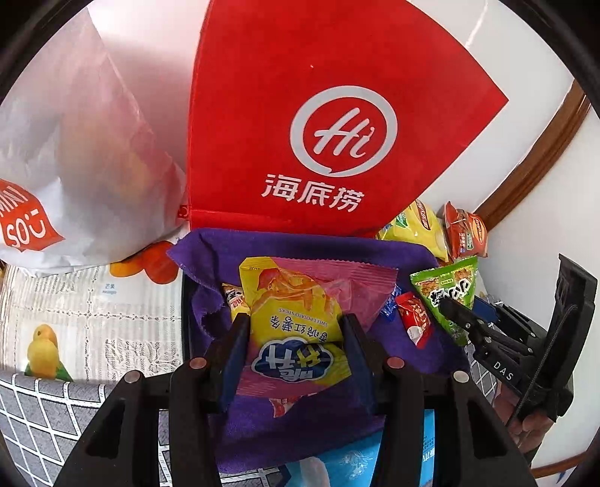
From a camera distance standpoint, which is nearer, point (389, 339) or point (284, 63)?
point (284, 63)

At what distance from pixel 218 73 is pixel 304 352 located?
0.159 metres

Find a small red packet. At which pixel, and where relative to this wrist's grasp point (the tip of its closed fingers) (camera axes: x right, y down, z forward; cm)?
(414, 322), offset (14.4, 4.1, 11.5)

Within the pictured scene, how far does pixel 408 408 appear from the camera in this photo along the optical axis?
0.050 m

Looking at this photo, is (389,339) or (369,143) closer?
(369,143)

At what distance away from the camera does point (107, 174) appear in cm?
11.2

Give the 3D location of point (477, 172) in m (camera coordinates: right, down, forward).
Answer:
(0.401, -0.196, 0.364)

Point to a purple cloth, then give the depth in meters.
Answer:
[300,247], 0.249 meters

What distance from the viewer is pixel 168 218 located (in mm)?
211

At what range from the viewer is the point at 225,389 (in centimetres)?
6.7

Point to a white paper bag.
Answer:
(74, 168)

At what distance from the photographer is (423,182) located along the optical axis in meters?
0.196

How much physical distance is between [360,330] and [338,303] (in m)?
0.022

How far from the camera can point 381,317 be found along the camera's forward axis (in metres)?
0.260

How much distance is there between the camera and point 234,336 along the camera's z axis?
0.091m

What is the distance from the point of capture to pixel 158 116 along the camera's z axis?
18.7 cm

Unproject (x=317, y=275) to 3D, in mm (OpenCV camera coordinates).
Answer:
(12, 8, 125)

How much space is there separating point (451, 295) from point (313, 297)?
0.535 feet

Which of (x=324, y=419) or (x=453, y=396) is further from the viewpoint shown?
(x=324, y=419)

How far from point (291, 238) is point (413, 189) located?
0.452 ft
